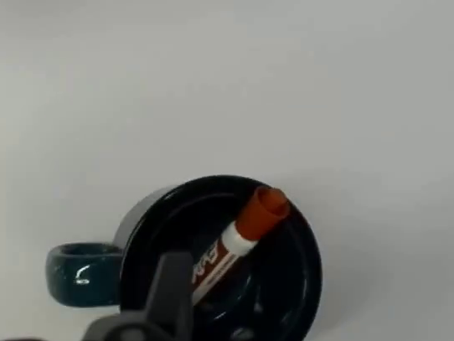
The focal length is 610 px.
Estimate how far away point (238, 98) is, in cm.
39.1
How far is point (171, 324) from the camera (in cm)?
12.5
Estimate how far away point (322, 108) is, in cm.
40.8
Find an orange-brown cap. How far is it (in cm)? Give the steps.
Position in the image: (265, 210)
Opposite edges: (244, 238), (280, 190)
Size in the image = sqrt((280 - 244)^2 + (238 - 190)^2) = 60 px
Real size: about 2.9 cm
Distance = focal length * real size / size in the image = 610 * 2.9 / 60 = 29.5 cm
